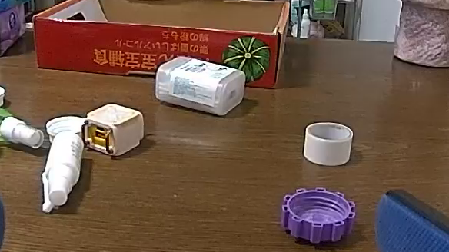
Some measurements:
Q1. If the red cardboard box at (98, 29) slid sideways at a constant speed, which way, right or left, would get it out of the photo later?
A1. right

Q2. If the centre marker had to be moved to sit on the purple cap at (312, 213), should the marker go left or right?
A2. right

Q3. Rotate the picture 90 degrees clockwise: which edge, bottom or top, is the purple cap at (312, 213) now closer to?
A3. bottom

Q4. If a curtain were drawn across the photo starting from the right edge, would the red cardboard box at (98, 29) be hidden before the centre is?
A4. no

